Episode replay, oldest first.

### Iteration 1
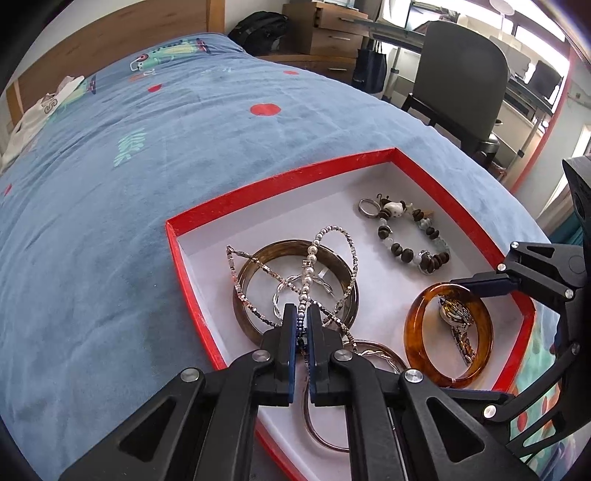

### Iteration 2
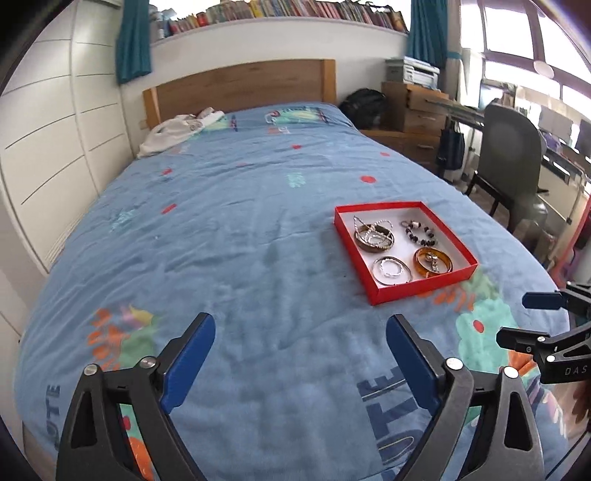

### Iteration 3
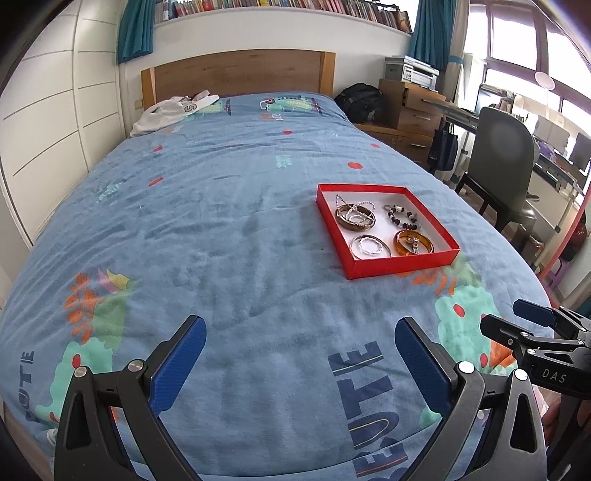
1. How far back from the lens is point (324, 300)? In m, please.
~0.28 metres
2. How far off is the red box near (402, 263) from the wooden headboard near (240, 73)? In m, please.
~1.80 metres
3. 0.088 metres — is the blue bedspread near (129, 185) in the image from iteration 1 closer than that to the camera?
no
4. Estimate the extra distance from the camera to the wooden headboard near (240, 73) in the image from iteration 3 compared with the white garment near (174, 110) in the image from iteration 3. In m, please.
~0.23 metres
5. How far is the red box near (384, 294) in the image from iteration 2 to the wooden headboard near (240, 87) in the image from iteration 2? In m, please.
~1.79 metres
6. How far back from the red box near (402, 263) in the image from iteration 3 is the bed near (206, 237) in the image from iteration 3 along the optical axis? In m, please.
~0.05 metres
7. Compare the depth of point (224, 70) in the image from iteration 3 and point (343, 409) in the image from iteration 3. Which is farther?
point (224, 70) in the image from iteration 3
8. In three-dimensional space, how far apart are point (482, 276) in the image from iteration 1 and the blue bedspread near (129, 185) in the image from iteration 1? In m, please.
~0.32 metres
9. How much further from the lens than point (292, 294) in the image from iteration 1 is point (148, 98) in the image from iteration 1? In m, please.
~0.19 metres
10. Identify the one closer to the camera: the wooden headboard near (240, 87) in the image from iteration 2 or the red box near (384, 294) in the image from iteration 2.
the red box
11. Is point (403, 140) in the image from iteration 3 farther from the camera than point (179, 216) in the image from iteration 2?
yes
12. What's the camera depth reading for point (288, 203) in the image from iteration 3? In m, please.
~0.42 metres
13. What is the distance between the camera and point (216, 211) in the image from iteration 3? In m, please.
~0.39 metres
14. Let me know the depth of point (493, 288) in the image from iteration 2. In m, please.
~0.29 metres
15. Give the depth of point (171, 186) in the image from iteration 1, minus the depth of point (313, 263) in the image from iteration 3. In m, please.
-0.14 metres
